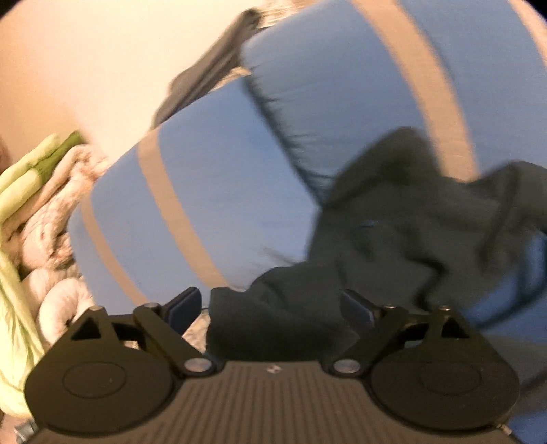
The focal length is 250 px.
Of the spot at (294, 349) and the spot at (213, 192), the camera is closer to the spot at (294, 349).
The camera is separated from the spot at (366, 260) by 24.1 centimetres.
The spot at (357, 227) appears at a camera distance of 24.8 centimetres.
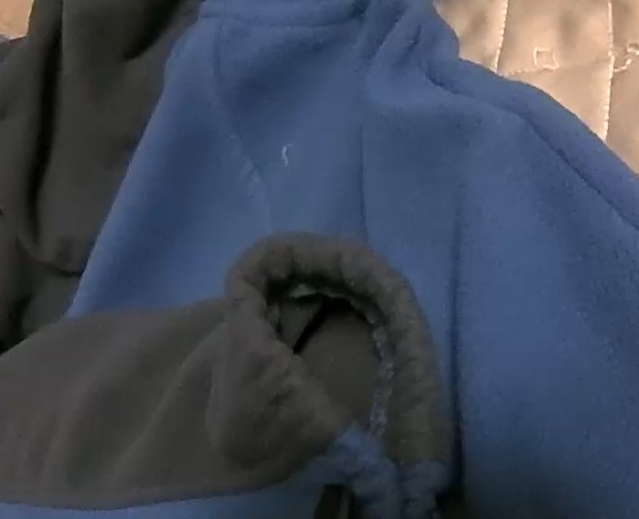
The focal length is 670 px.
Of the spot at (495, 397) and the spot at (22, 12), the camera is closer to the spot at (495, 397).
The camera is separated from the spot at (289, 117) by 24.8 centimetres.
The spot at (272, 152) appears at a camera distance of 25.3 centimetres.
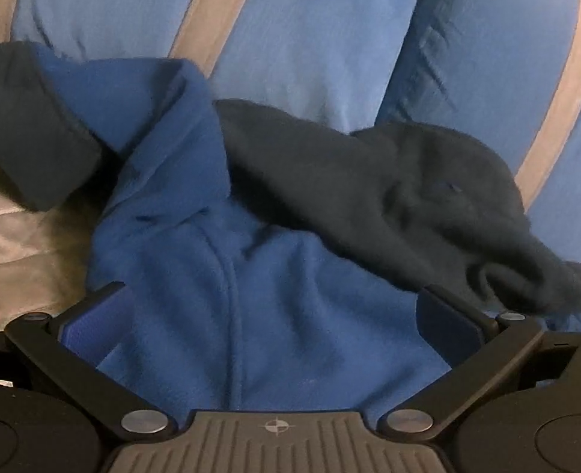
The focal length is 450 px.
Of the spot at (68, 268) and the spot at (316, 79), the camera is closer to the spot at (68, 268).
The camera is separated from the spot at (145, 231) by 27.8 centimetres.
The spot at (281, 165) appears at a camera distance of 34.0 centimetres.
